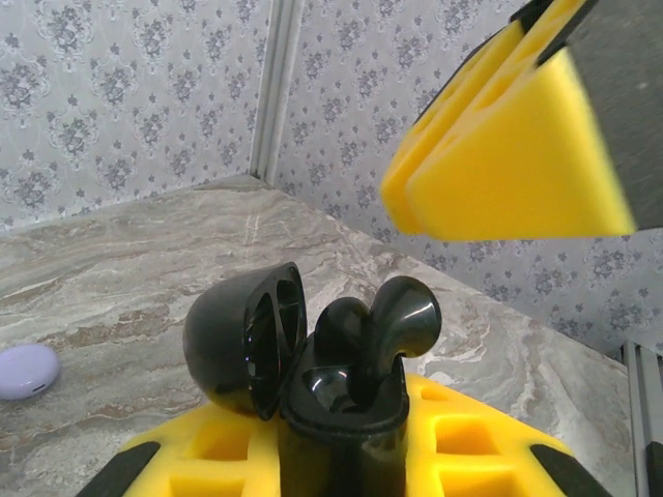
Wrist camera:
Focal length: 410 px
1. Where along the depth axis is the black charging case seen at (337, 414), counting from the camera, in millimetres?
58 mm
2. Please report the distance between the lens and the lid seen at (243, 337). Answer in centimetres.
5.9 cm
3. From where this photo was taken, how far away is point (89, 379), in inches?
13.7 in
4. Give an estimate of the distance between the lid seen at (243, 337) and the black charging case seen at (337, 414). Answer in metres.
0.017 m
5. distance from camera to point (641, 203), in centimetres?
7.2 cm
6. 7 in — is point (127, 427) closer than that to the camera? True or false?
false
